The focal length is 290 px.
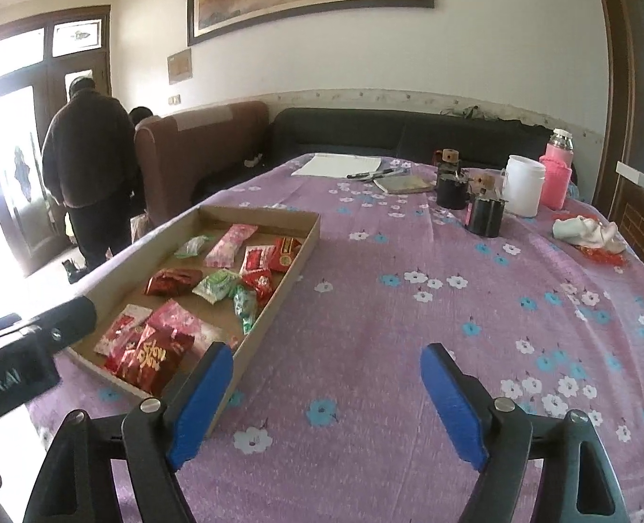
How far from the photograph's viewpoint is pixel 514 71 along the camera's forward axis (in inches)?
45.71

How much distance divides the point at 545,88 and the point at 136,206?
98.86 inches

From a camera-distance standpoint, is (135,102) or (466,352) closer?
(466,352)

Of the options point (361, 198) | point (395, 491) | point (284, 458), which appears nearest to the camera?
point (395, 491)

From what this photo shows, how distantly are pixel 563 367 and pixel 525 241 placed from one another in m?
0.243

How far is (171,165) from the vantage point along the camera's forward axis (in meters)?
1.251

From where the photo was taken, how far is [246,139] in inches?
65.97

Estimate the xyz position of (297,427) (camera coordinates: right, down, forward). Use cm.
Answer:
(-1.7, 11.2, 17.4)

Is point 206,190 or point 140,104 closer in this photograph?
point 206,190

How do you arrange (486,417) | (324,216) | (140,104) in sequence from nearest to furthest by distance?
1. (486,417)
2. (324,216)
3. (140,104)

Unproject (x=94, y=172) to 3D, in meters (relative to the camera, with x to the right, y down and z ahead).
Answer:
(-1.075, -0.423, 1.019)

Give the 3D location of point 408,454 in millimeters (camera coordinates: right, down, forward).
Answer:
(56, 124, 153)

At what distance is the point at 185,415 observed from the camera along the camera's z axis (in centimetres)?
6.8

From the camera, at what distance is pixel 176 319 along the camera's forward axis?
9.34 inches

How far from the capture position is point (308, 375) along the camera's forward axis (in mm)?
213

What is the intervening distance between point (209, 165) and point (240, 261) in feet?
4.397

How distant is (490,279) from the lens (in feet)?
1.011

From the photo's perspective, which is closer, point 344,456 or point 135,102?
point 344,456

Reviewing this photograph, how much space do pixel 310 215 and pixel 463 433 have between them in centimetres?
33.9

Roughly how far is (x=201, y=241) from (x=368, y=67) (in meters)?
1.704

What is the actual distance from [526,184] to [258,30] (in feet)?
6.825

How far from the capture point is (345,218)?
1.477 ft

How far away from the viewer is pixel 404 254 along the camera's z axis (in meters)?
0.357
